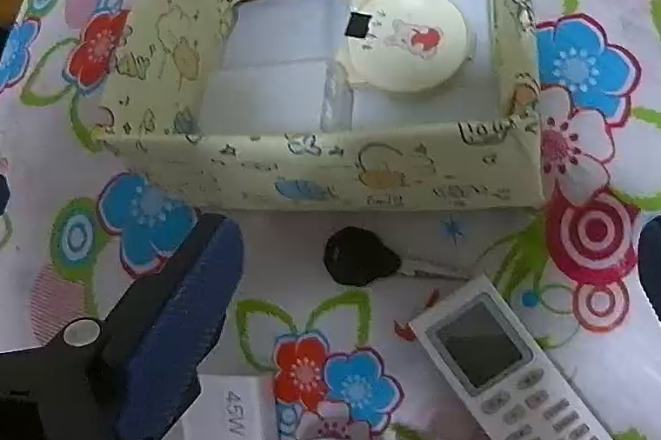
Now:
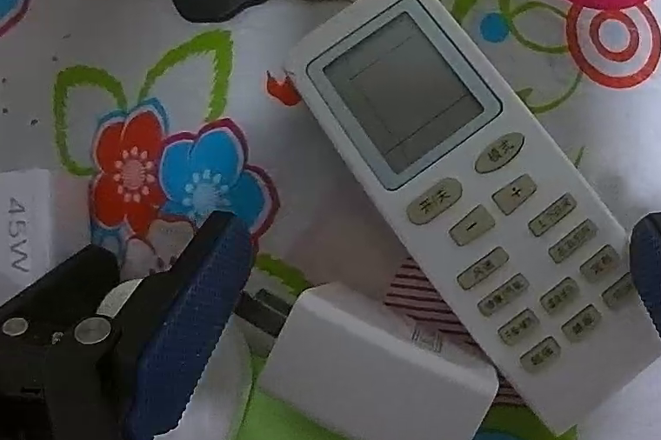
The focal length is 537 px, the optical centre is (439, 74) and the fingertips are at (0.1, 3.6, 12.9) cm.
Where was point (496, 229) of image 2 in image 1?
[526, 415]
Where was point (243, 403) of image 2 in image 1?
out of view
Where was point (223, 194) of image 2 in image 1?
[368, 389]
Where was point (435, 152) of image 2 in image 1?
[496, 378]
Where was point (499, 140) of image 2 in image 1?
[529, 372]
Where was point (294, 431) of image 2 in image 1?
out of view
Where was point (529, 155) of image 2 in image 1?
[545, 380]
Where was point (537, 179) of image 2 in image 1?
[548, 392]
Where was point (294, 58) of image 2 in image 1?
[417, 324]
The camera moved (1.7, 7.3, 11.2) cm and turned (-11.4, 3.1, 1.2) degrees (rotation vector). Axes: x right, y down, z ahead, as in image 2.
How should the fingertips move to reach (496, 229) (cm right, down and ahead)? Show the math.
Same point in image 1: (526, 415)
Lens distortion: too large to triangulate
Estimated depth: about 11.9 cm
Right of the camera = (x - centre x) * depth / focal length = (496 - 439) * 11.9 / 537 = 1.3 cm
Down from the camera = (y - centre y) * depth / focal length = (229 - 74) * 11.9 / 537 = 3.4 cm
From the fingertips = (right, down, depth) - fingertips = (1.3, 3.4, 11.9) - (0.1, 3.6, 12.9) = (1.2, -0.2, -1.0) cm
Between the fingers? yes
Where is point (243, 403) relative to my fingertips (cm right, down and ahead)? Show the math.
Same point in image 1: out of view, so can't triangulate
Estimated depth: about 11.0 cm
Right of the camera: about -4.9 cm
Down from the camera: about 8.3 cm
From the fingertips = (right, down, depth) - fingertips = (-4.9, 8.3, 11.0) - (0.1, 3.6, 12.9) = (-5.0, 4.7, -1.9) cm
Between the fingers? no
